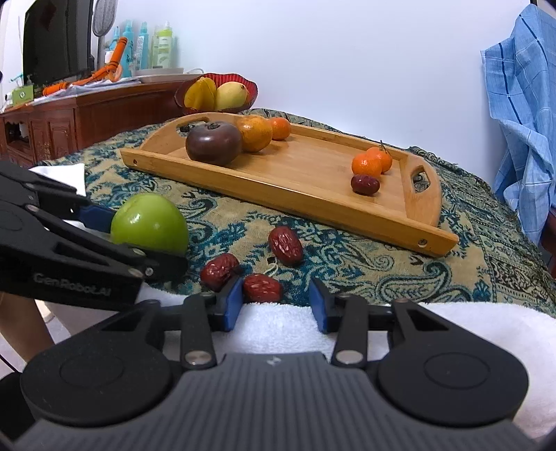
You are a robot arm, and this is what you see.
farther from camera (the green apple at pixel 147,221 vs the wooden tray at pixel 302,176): the wooden tray
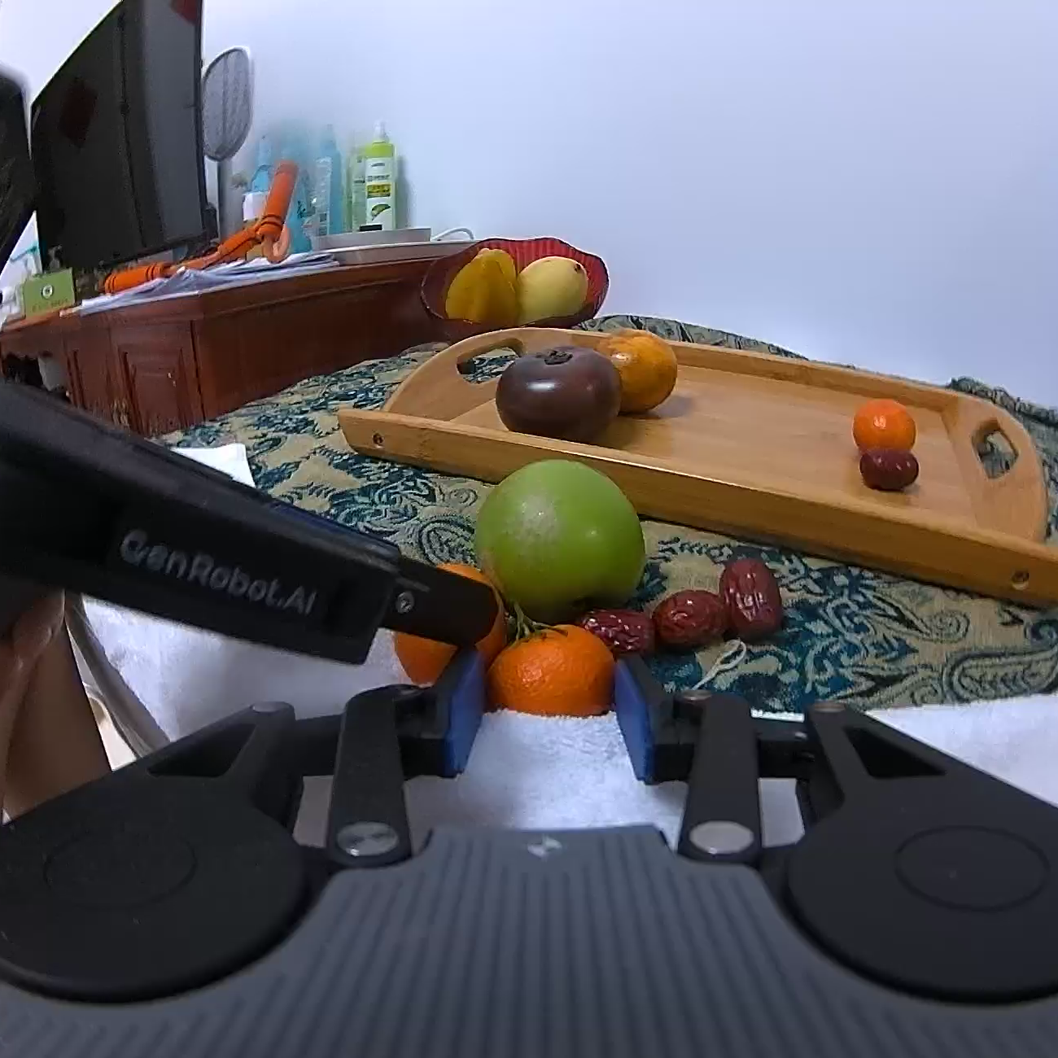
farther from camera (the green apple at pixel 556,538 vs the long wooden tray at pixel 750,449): the long wooden tray
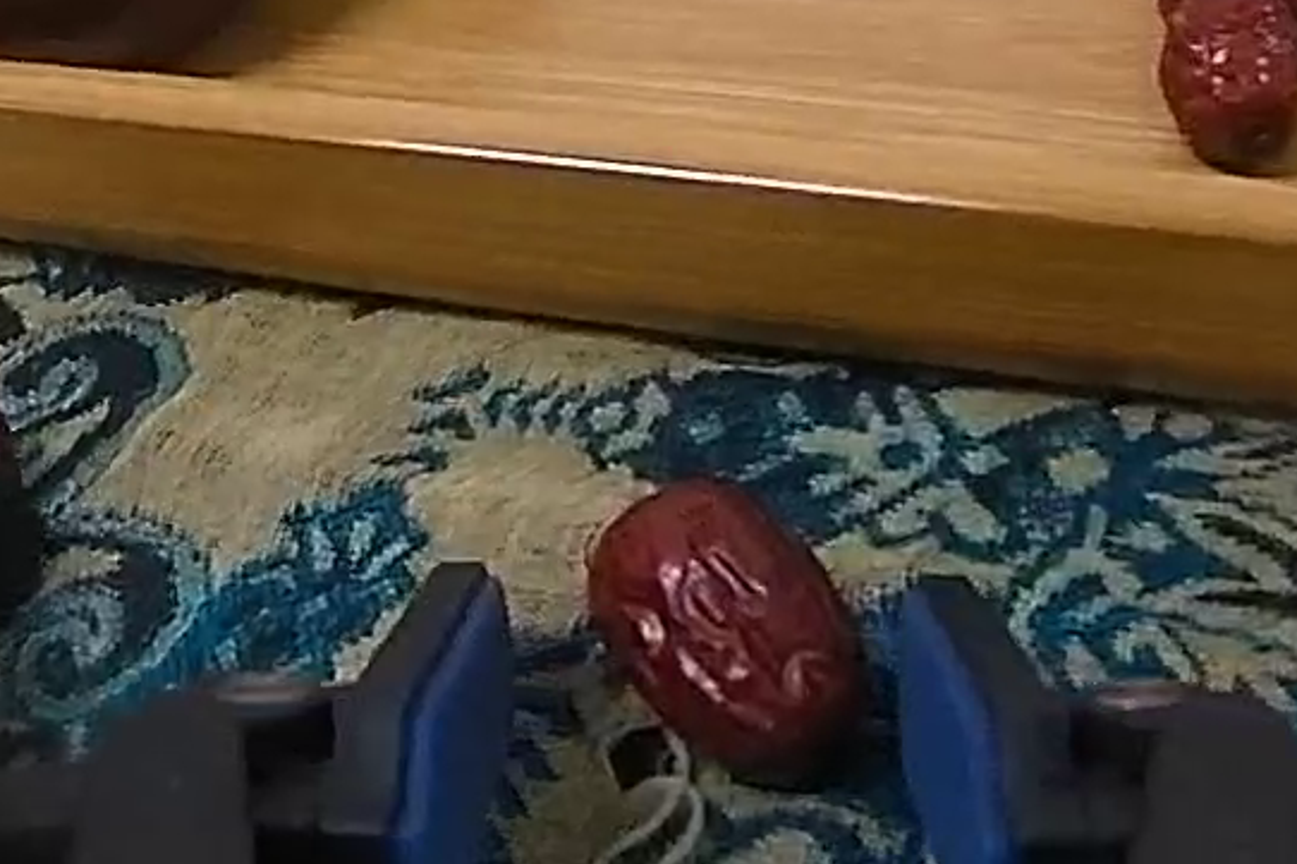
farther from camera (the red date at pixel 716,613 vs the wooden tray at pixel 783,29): the wooden tray
